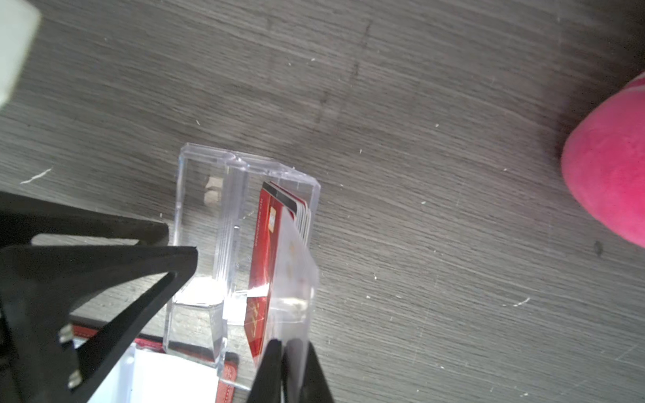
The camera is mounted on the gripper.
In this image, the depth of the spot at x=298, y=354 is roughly 0.08 m.
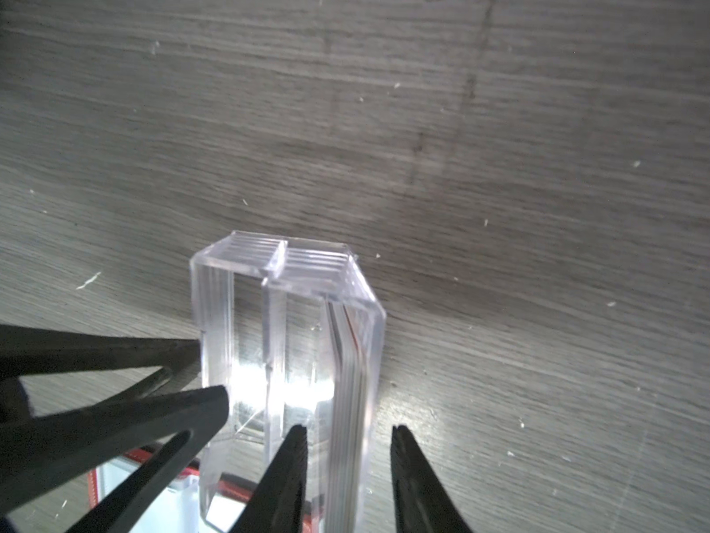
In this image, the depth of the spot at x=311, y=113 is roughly 0.12 m.
